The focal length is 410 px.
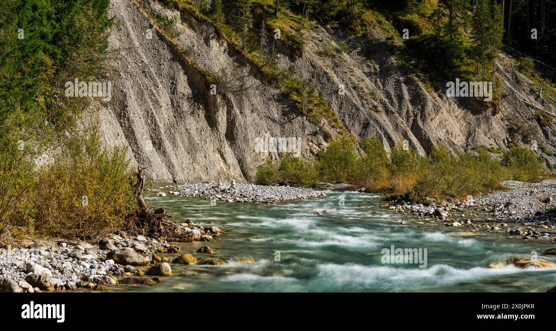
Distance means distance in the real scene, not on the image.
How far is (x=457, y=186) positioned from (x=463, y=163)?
9.03 meters

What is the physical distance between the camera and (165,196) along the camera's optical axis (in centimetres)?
2369

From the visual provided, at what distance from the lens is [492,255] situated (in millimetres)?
11109

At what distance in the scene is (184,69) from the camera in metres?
39.2

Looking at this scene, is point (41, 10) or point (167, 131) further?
point (167, 131)

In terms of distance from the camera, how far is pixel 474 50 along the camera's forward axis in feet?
195

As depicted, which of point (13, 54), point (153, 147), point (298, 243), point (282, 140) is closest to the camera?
point (298, 243)

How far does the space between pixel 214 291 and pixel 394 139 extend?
46.0m

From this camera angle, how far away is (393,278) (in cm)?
915

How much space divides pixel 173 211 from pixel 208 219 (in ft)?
8.65

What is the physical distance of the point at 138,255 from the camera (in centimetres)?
934

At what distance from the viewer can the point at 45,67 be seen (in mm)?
22938

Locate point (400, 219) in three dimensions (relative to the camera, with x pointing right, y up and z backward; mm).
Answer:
(5172, -2292, -17438)

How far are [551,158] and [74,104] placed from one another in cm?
5906

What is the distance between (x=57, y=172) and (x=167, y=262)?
4014 mm

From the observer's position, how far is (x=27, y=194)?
32.1 feet

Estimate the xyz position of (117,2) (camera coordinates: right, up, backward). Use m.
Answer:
(-14.59, 14.82, -37.50)

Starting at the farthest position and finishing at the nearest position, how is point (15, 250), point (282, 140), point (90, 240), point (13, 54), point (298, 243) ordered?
point (282, 140) → point (13, 54) → point (298, 243) → point (90, 240) → point (15, 250)

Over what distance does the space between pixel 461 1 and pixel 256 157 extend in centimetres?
5600

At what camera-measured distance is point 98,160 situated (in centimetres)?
1111

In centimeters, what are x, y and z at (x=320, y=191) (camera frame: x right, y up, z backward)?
(302, -189, -2953)

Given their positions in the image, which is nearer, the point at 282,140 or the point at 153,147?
the point at 153,147

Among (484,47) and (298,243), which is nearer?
(298,243)
